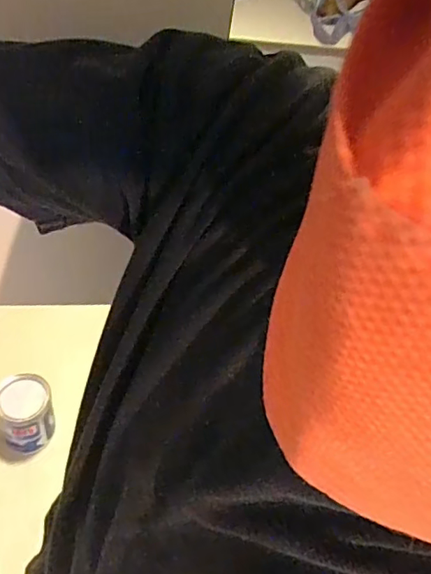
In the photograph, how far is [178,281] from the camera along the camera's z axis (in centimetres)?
24.4

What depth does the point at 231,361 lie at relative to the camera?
0.720 ft

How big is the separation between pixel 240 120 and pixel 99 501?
0.230 metres

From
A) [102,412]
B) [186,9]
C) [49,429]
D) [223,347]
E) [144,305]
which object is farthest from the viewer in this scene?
[49,429]

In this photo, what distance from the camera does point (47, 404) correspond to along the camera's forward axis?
3.214 ft

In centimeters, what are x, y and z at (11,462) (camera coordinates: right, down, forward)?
(-38.7, 33.0, 101.5)

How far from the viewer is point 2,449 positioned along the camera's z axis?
39.96 inches

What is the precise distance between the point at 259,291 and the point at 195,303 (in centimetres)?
3.3

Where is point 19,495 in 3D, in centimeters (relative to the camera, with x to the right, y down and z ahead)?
(-36.5, 38.7, 100.5)

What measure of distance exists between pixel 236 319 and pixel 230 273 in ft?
0.064

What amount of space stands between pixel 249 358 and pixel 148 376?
0.218 feet

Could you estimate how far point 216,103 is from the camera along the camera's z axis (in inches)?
8.98

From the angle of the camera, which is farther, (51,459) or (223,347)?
(51,459)

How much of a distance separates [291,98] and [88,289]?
0.314 m

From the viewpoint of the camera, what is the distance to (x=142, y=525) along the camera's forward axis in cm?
27.5

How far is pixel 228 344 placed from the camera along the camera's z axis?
22.2 centimetres

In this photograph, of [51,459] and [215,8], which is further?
[51,459]

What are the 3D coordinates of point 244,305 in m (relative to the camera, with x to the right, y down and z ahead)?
(0.012, 0.007, 0.219)

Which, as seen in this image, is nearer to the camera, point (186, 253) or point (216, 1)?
point (186, 253)

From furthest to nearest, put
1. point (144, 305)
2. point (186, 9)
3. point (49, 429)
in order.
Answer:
1. point (49, 429)
2. point (186, 9)
3. point (144, 305)

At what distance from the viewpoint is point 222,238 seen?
22.9 cm

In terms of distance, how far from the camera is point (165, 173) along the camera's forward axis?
23.1cm

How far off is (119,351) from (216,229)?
0.300ft
